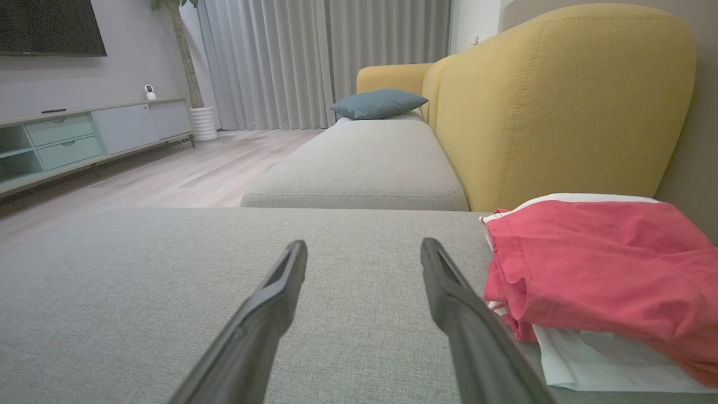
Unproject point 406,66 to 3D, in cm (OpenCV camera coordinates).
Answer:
(45.5, -128.3, 278.4)

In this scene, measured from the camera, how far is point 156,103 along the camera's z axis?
254.2cm

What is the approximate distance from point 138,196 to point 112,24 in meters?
1.856

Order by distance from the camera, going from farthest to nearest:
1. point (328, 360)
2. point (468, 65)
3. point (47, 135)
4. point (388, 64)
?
point (388, 64) > point (47, 135) > point (468, 65) > point (328, 360)

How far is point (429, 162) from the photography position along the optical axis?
0.797 metres

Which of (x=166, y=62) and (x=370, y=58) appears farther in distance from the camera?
(x=370, y=58)

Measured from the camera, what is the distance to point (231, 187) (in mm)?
1777

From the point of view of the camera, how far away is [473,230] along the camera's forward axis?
0.368m

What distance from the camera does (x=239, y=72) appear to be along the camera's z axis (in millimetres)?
3752

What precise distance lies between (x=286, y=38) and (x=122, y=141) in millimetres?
2226

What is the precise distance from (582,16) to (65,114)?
103.56 inches

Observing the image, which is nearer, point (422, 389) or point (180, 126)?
point (422, 389)

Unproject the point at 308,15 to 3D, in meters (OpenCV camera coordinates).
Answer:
(-0.586, -2.164, 3.438)

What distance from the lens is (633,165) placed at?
478mm

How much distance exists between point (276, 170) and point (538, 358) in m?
0.701

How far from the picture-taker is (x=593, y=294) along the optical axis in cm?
17.1

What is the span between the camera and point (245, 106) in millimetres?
3905

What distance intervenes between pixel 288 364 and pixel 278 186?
0.533 m

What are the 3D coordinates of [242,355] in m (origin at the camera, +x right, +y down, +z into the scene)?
(-0.026, 0.033, 0.059)

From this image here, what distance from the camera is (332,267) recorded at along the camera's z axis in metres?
0.300

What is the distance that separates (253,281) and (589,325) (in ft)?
0.904

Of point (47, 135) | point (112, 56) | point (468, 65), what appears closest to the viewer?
point (468, 65)
